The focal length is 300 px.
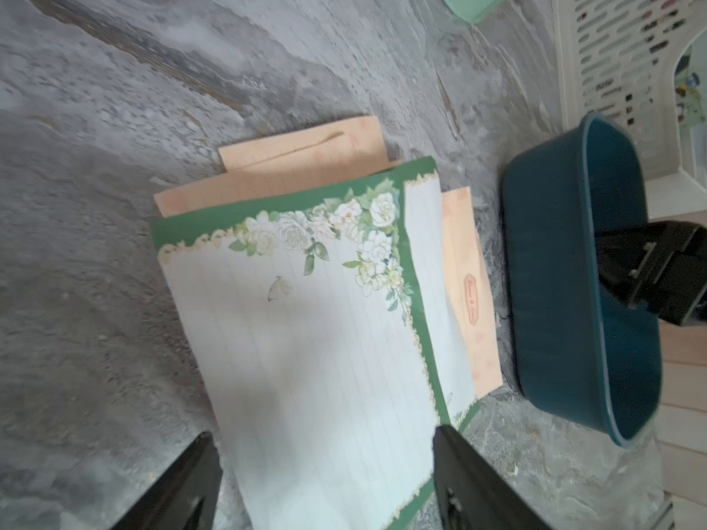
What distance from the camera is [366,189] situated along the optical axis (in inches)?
5.84

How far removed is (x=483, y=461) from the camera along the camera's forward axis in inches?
3.07

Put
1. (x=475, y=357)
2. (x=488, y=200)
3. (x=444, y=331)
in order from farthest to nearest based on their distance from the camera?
(x=488, y=200)
(x=475, y=357)
(x=444, y=331)

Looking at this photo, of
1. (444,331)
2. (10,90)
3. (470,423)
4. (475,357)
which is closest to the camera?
(10,90)

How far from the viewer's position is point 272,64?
15.7cm

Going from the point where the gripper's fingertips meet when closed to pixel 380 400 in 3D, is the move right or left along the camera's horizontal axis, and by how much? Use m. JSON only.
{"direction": "right", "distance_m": 0.022}

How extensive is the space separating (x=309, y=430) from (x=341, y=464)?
26mm

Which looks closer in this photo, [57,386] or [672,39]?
[57,386]

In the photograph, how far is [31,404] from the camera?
90 millimetres

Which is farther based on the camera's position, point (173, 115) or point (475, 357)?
point (475, 357)

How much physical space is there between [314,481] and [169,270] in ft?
0.372

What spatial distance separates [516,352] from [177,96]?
299 millimetres

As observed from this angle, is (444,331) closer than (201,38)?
No

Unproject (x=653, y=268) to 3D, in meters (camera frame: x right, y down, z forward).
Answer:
(0.221, 0.003, 0.241)

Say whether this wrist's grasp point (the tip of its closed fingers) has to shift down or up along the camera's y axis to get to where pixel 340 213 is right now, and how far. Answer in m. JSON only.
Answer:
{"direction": "up", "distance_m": 0.075}

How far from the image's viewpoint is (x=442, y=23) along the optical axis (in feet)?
0.831

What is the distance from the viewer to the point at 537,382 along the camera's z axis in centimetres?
25.5

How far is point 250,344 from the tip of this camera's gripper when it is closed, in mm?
52

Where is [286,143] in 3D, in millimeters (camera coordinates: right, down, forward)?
(-34, -58, 150)

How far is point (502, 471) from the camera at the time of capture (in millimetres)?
254

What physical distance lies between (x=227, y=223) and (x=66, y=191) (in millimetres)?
58

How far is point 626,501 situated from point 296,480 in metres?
0.523

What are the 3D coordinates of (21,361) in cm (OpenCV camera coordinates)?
(-11.3, 3.1, 9.0)

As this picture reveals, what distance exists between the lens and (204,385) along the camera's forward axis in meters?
0.124

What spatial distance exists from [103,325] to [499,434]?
0.933ft

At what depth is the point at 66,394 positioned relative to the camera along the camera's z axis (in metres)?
0.096

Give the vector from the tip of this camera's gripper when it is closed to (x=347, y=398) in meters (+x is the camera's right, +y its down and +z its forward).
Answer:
(0.005, 0.011, 0.055)
